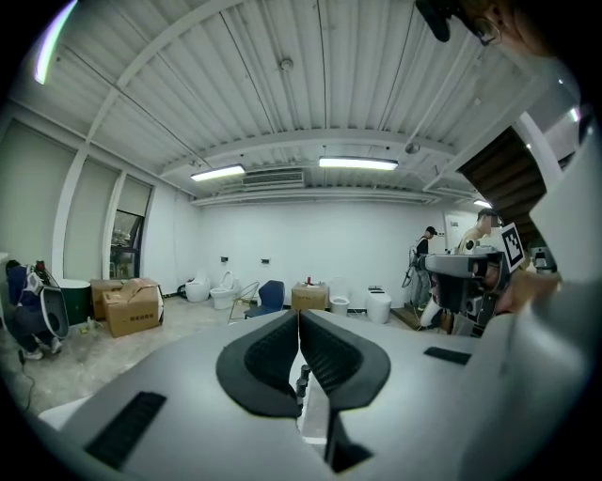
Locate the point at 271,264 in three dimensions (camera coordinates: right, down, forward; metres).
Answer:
(-0.580, 0.529, 3.186)

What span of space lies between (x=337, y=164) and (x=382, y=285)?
2.583 meters

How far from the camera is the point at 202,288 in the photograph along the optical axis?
2885mm

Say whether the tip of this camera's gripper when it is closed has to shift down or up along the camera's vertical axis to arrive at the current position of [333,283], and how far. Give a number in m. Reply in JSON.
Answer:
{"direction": "down", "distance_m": 0.779}

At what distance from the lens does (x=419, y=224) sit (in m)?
2.765

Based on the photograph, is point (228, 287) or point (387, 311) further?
point (228, 287)

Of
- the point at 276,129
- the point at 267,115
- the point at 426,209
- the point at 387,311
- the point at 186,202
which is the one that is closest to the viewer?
the point at 267,115

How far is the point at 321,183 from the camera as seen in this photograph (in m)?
3.198

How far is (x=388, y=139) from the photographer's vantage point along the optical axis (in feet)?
4.789

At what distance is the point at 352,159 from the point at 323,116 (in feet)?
2.275

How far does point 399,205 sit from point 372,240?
3.731 feet

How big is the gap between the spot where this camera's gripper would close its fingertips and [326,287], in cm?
270.5

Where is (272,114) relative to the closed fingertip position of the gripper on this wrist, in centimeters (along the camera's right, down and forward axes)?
(-31.1, -163.8, 129.2)

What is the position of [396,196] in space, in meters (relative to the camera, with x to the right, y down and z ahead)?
(2.125, -0.954, 2.600)

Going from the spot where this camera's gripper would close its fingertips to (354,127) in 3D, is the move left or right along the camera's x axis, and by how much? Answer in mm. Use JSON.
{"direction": "right", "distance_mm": 766}

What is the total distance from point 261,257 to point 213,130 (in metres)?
2.639

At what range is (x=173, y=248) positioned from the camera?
284.9cm

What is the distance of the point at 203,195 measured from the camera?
3439 mm

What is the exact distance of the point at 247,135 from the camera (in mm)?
1762

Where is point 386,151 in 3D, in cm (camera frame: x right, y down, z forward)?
(145.8, -147.0, 187.2)

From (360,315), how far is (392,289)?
93.0cm

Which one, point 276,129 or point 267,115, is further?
point 276,129

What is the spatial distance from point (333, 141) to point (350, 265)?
2347mm

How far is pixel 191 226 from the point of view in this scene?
11.127 ft

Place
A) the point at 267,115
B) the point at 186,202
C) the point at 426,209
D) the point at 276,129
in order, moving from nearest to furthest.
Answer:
the point at 267,115, the point at 276,129, the point at 426,209, the point at 186,202

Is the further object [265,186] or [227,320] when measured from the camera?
[265,186]

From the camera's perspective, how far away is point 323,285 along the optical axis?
2.725m
